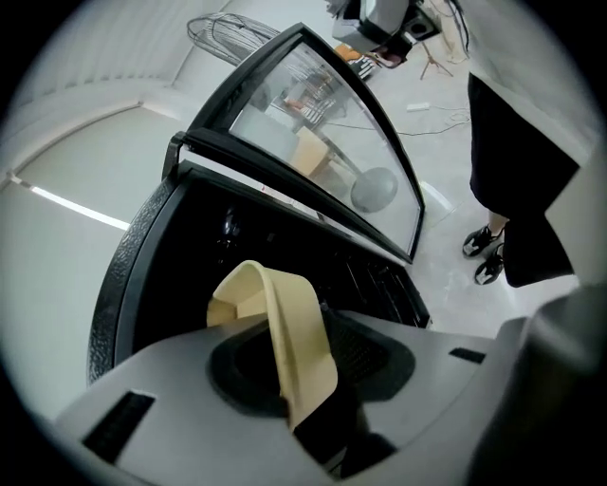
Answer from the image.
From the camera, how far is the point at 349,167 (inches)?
13.2 inches
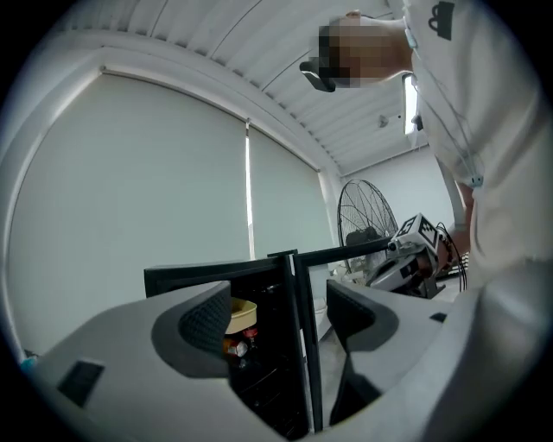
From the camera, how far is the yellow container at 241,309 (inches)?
13.5 inches
